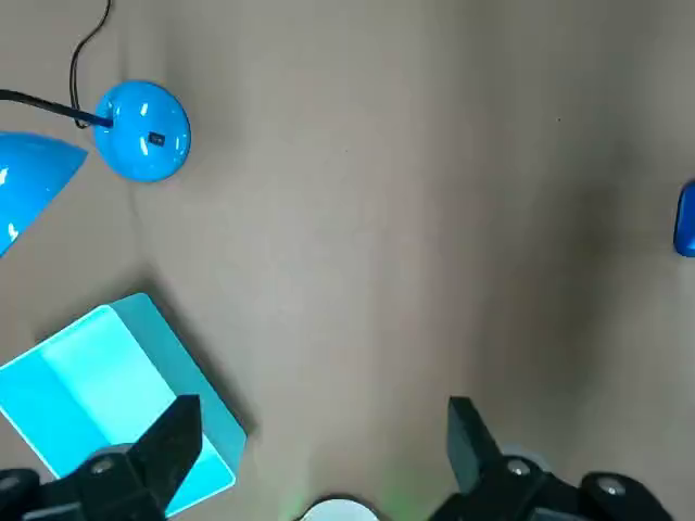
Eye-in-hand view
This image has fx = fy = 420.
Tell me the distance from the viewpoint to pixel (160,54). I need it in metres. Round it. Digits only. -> 0.59
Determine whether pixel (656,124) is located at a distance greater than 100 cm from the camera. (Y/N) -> N
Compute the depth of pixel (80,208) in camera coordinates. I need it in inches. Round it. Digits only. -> 25
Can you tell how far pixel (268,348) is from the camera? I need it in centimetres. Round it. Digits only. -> 68
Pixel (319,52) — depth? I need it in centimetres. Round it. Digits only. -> 58
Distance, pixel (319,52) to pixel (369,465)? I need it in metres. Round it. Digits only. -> 0.66
